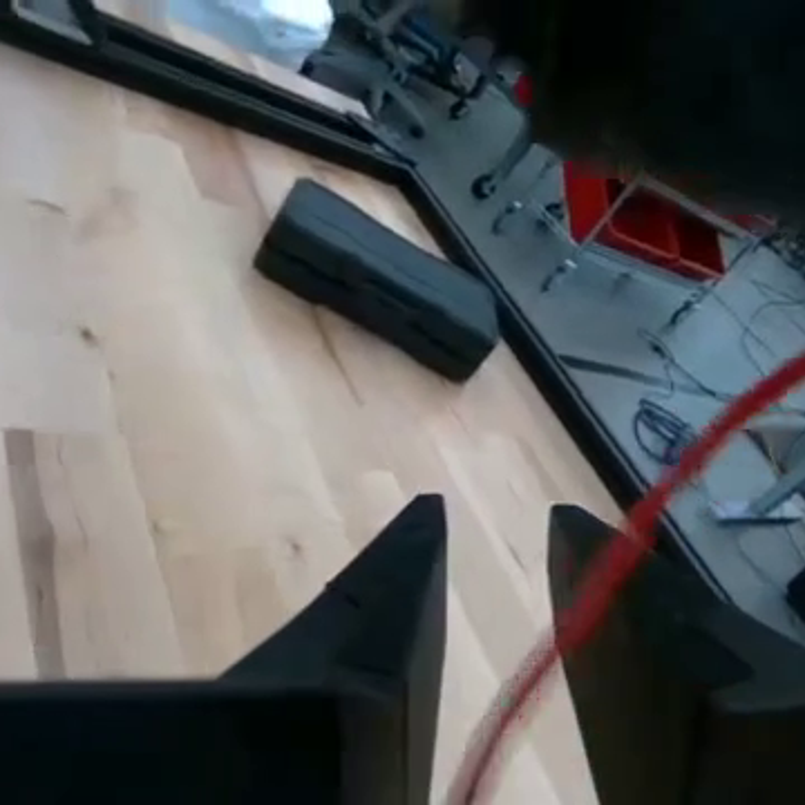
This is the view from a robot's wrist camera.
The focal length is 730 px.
If the picture were flipped upside down, would the dark block seen at (332, 256) be below the black frame rail seen at (128, 57)?
Answer:
no
In a NumPy image array indexed as img[row, col] with row 0 at the top, is the row index of the black frame rail seen at (128, 57) larger than that of the dark block seen at (332, 256)?
Answer:
no
If something is placed just right of the dark block seen at (332, 256) in the picture, is it on the side of the dark block seen at (332, 256) that faces the black frame rail seen at (128, 57)?
Answer:
no
Counting objects from the left edge of the photo, would the dark block seen at (332, 256) be counted before the black frame rail seen at (128, 57)?
Answer:
no
